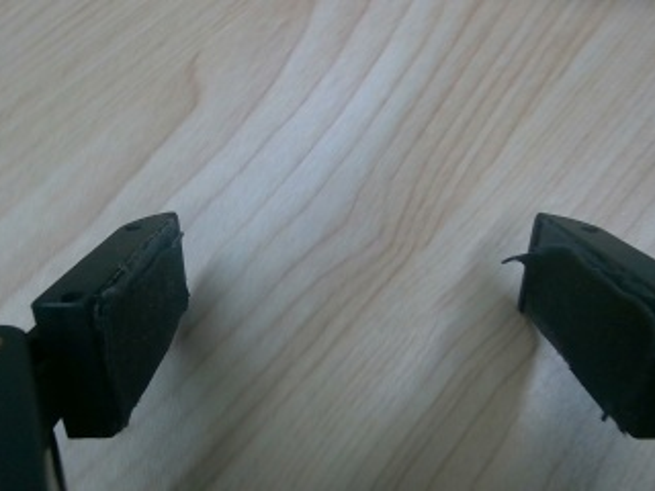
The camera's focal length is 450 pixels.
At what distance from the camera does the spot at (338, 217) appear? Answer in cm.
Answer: 11.4 centimeters
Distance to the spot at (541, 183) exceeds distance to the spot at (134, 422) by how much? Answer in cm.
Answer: 2.2 centimeters
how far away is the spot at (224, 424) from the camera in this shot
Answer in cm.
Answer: 9.6 centimeters
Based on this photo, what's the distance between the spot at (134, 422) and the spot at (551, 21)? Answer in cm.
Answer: 16.1 centimeters
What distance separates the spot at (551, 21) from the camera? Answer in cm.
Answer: 13.8 centimeters
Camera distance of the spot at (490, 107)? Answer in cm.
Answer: 12.7 centimeters
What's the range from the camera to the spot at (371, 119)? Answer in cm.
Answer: 12.5 centimeters
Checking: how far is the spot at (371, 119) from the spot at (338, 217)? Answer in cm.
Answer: 3.2 centimeters
